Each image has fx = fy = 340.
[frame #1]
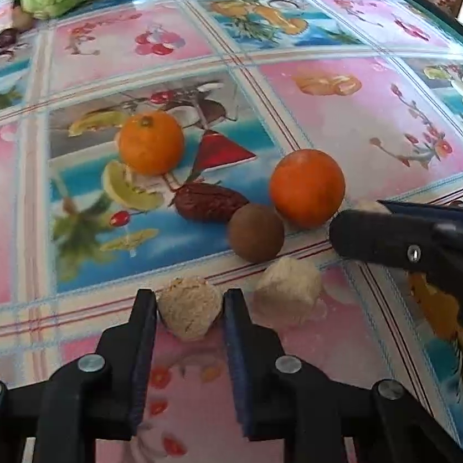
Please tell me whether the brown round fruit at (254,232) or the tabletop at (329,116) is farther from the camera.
tabletop
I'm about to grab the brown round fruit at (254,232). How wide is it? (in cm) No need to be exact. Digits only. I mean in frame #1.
2
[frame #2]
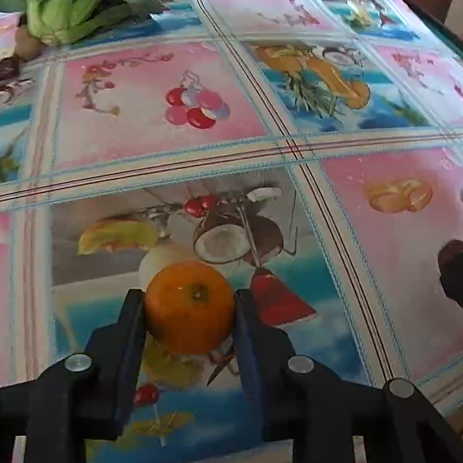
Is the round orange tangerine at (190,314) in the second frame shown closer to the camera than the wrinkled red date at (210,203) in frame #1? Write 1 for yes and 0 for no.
1
